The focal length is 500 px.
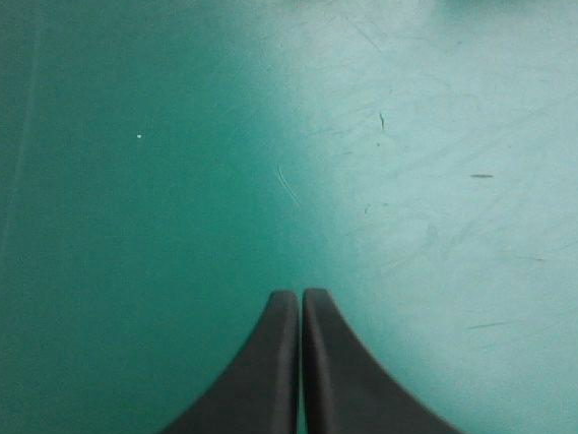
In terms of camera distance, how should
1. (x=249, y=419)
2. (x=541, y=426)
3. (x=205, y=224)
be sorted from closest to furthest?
1. (x=249, y=419)
2. (x=541, y=426)
3. (x=205, y=224)

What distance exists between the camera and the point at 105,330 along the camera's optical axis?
23.1cm

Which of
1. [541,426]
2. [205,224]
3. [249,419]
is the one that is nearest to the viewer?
[249,419]

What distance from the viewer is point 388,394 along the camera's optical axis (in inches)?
2.97

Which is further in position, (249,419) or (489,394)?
(489,394)

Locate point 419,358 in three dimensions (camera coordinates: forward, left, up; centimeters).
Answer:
(20.6, -5.2, -5.7)

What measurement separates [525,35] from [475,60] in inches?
1.02

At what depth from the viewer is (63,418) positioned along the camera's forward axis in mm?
225

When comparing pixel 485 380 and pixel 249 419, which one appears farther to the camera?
pixel 485 380

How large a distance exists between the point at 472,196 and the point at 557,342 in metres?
0.065

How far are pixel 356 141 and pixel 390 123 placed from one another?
0.060 feet

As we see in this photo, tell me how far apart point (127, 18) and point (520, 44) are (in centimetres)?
20.4

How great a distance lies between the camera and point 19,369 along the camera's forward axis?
0.234 metres

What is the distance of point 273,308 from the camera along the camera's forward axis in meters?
0.105

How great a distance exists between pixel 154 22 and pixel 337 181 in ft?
0.449

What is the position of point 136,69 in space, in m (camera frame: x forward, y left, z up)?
(0.266, 0.081, 0.078)

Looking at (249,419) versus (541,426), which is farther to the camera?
(541,426)

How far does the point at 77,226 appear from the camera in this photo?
247mm

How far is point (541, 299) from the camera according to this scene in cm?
20.3

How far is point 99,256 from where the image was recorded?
241mm

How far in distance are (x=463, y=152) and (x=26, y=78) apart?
0.232m

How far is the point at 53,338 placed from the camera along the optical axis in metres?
0.235

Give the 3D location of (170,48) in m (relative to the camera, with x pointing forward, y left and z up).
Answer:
(0.265, 0.063, 0.090)
